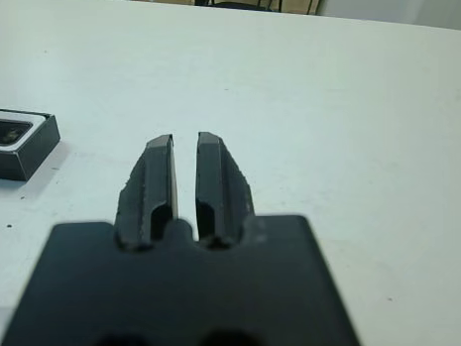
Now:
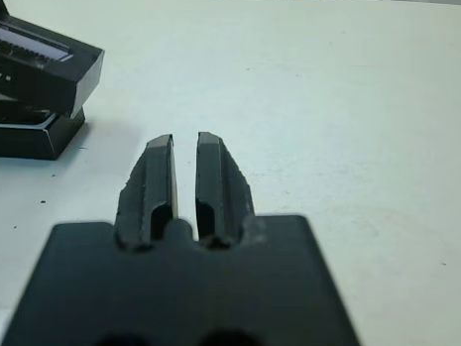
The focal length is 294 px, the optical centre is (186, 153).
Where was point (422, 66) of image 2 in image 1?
[395, 93]
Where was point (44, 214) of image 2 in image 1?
[9, 239]
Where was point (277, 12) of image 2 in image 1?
[262, 28]
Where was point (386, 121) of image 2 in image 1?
[353, 149]
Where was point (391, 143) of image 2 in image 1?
[355, 172]
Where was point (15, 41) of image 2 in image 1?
moved
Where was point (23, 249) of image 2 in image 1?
out of view
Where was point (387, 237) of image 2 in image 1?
[339, 270]
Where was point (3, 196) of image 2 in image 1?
out of view
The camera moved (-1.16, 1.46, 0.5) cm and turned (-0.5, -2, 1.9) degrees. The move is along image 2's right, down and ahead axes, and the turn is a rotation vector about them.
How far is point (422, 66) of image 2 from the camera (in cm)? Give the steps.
In image 1: (395, 93)
Lens distortion: small
Corrected for the turn = (395, 93) rotated by (0.5, 2, -1.9) degrees = (409, 81)
Disparity in y = 81 − 66 = 15 px
Pixels from centre = 81 − 153 = -72 px
Depth = (focal length × move down − pixels from centre × move ahead) / disparity = (294 × 1.46 − (-72) × 0.5) / 15 = (429.24 − (-36)) / 15 = 465.24 / 15 = 31.0 cm
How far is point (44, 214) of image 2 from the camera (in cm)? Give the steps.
In image 1: (9, 239)
Lens distortion: small
Corrected for the turn = (9, 239) rotated by (0.5, 2, -1.9) degrees = (26, 240)
Disparity in y = 240 − 214 = 26 px
Pixels from centre = 240 − 153 = 87 px
Depth = (focal length × move down − pixels from centre × move ahead) / disparity = (294 × 1.46 − 87 × 0.5) / 26 = (429.24 − 43.5) / 26 = 385.74 / 26 = 14.8 cm
